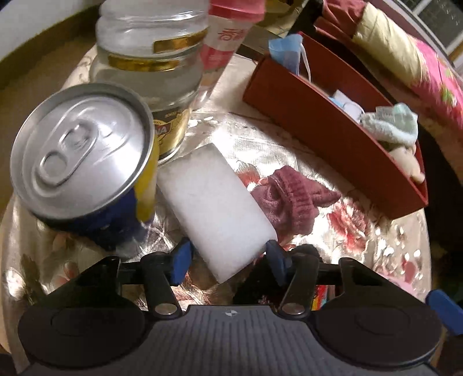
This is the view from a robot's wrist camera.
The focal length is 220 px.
Q: Does the white sponge at x=215, y=202 span more than 2 cm in width?
Options: Yes | No
A: Yes
Q: Relative to the photo, should the pink-capped bottle at x=222, y=38 be pushed down or up so it arrives at the crumpled dark pink sock at x=289, y=199?
Options: down | up
A: down
Q: quick one: does the drink can at x=84, y=153 move right or left to get to the crumpled dark pink sock at x=289, y=199?
Options: right | left
A: right
Q: When the pink-capped bottle at x=222, y=38 is moved to the drink can at x=84, y=153, is the motion up or down in the image?
Options: down | up
A: down
Q: Where the pink-capped bottle at x=222, y=38 is the reference, is the drink can at x=84, y=153 right or left of it in the photo?
Options: left | right
A: left
